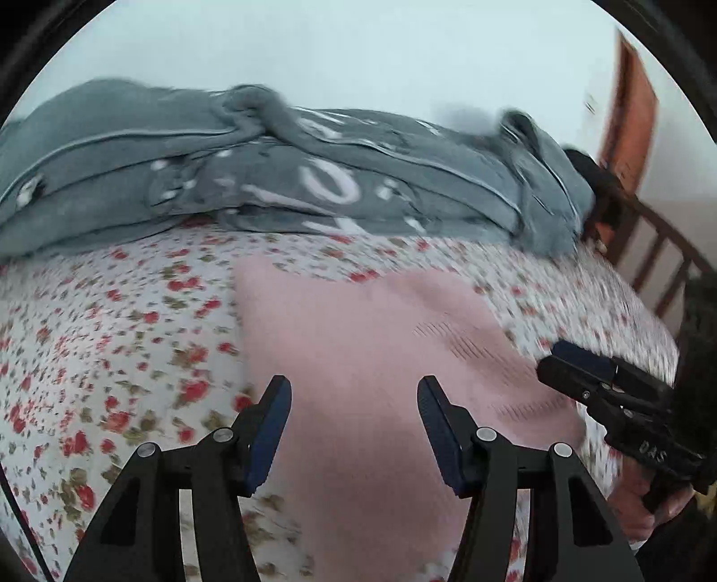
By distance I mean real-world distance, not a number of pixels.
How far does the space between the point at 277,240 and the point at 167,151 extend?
0.749ft

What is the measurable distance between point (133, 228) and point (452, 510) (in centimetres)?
51.6

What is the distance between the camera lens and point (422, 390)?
110 mm

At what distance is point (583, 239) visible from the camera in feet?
2.147

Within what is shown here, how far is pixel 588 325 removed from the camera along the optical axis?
358mm

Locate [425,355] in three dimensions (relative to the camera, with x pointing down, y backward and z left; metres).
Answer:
(0.034, -0.204, -0.054)

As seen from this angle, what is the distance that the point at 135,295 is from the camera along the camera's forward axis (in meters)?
0.248

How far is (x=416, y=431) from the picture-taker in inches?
5.95

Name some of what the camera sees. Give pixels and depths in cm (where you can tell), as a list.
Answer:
- crumpled grey blanket (314, 179): 37.3 cm
- flowery sheet (112, 340)
- wooden door (634, 103)
- white wall (359, 54)

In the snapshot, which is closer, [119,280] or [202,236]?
[119,280]

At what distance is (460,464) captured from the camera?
2.61 inches

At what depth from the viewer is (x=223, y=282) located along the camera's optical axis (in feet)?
0.986

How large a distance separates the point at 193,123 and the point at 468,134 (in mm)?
756

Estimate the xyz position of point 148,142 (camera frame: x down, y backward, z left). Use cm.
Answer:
(-24.2, -25.5, 29.4)

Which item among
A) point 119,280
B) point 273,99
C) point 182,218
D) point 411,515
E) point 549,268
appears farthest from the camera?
point 549,268

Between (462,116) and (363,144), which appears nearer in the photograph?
(363,144)

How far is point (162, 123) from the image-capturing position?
26.6 cm

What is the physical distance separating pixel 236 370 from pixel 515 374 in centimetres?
22.3
